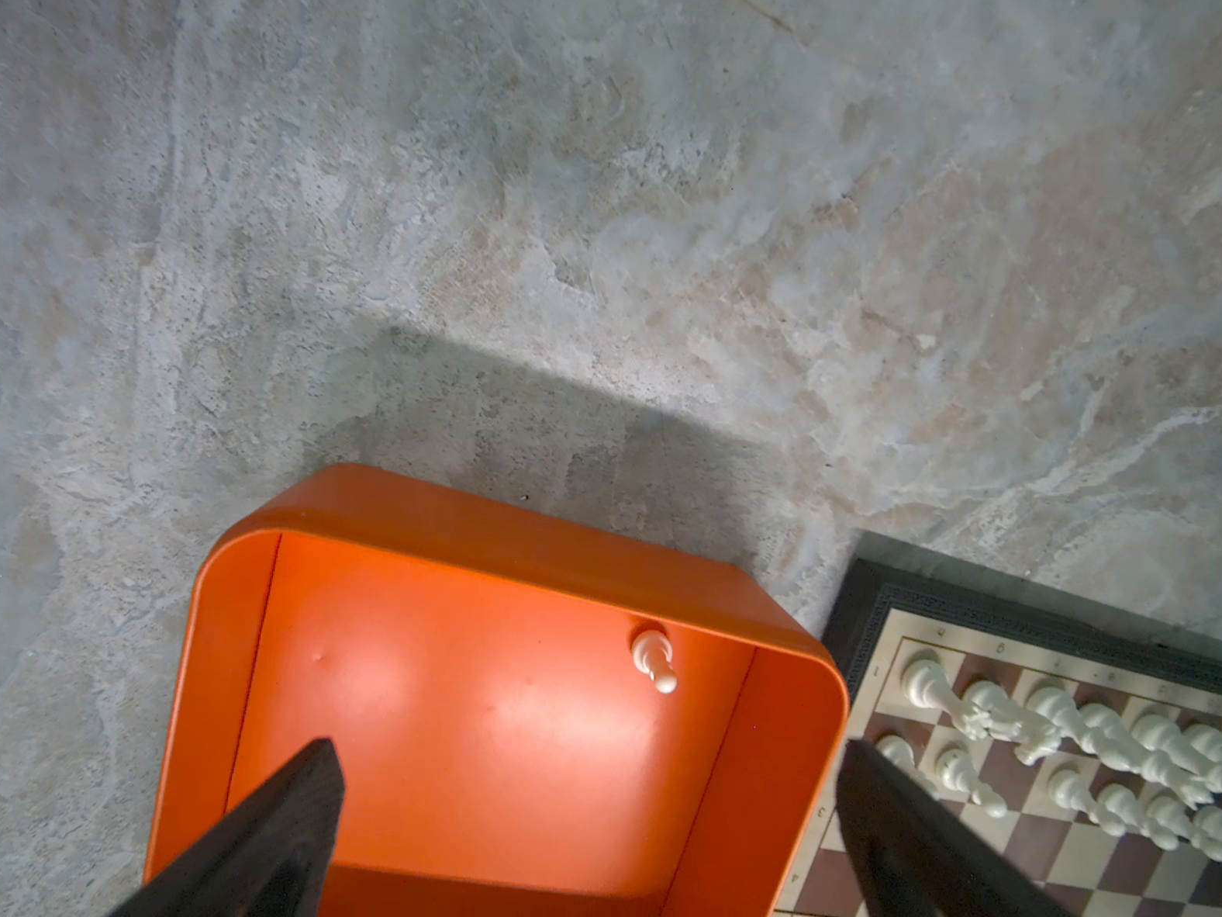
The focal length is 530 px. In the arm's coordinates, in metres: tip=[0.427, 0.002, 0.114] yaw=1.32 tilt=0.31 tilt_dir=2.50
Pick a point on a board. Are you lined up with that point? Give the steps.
Board: pixel (1107, 876)
Spot straight below the gripper: (549, 557)
Error right in the picture ≈ 0.266 m
Error up in the picture ≈ -0.161 m
Picture right, in the arm's axes = (cos(yaw), sin(yaw)) = (cos(1.32), sin(1.32)) = (0.248, 0.969)
Picture up, in the arm's axes = (-sin(yaw), cos(yaw)) = (-0.969, 0.248)
Move = error right * picture right + error up * picture up = 0.266 * (0.248, 0.969) + (-0.161) * (-0.969, 0.248) = (0.222, 0.218) m
Target = tip + move = (0.427, 0.002) + (0.222, 0.218) = (0.649, 0.220) m
Length of the move = sqrt(0.222^2 + 0.218^2) = 0.311 m
Lined up (within 0.02 m)? 0.311 >= 0.02, so no
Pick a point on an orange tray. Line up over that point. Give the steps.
Orange tray: pixel (415, 621)
Spot straight below the gripper: (549, 557)
Error right in the picture ≈ -0.050 m
Error up in the picture ≈ -0.019 m
Picture right, in the arm's axes = (cos(yaw), sin(yaw)) = (cos(1.32), sin(1.32)) = (0.248, 0.969)
Picture up, in the arm's axes = (-sin(yaw), cos(yaw)) = (-0.969, 0.248)
Move = error right * picture right + error up * picture up = -0.050 * (0.248, 0.969) + (-0.019) * (-0.969, 0.248) = (0.006, -0.053) m
Target = tip + move = (0.427, 0.002) + (0.006, -0.053) = (0.433, -0.051) m
Length of the move = sqrt(0.006^2 + (-0.053)^2) = 0.053 m
Lined up already (within 0.02 m)? 0.053 >= 0.02, so no
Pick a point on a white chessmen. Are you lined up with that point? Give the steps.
White chessmen: pixel (1014, 724)
Spot straight below the gripper: (549, 557)
Error right in the picture ≈ 0.176 m
Error up in the picture ≈ -0.061 m
Picture right, in the arm's axes = (cos(yaw), sin(yaw)) = (cos(1.32), sin(1.32)) = (0.248, 0.969)
Picture up, in the arm's axes = (-sin(yaw), cos(yaw)) = (-0.969, 0.248)
Move = error right * picture right + error up * picture up = 0.176 * (0.248, 0.969) + (-0.061) * (-0.969, 0.248) = (0.103, 0.155) m
Target = tip + move = (0.427, 0.002) + (0.103, 0.155) = (0.530, 0.157) m
Length of the move = sqrt(0.103^2 + 0.155^2) = 0.186 m
Lined up (within 0.02 m)? 0.186 >= 0.02, so no
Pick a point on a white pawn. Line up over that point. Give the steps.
White pawn: pixel (926, 682)
Spot straight below the gripper: (549, 557)
Error right in the picture ≈ 0.144 m
Error up in the picture ≈ -0.048 m
Picture right, in the arm's axes = (cos(yaw), sin(yaw)) = (cos(1.32), sin(1.32)) = (0.248, 0.969)
Picture up, in the arm's axes = (-sin(yaw), cos(yaw)) = (-0.969, 0.248)
Move = error right * picture right + error up * picture up = 0.144 * (0.248, 0.969) + (-0.048) * (-0.969, 0.248) = (0.082, 0.128) m
Target = tip + move = (0.427, 0.002) + (0.082, 0.128) = (0.509, 0.130) m
Length of the move = sqrt(0.082^2 + 0.128^2) = 0.152 m
Lined up already (within 0.02 m)? 0.152 >= 0.02, so no
